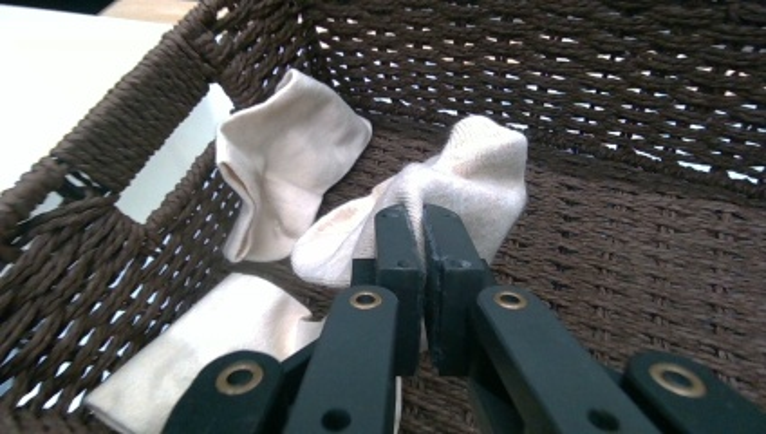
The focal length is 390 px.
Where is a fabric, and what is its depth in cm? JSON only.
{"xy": [291, 143], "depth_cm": 23.2}
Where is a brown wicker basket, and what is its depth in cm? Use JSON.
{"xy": [625, 78], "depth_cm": 20.3}
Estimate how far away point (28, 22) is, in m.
0.324
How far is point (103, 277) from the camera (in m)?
0.163
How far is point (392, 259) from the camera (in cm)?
8.3
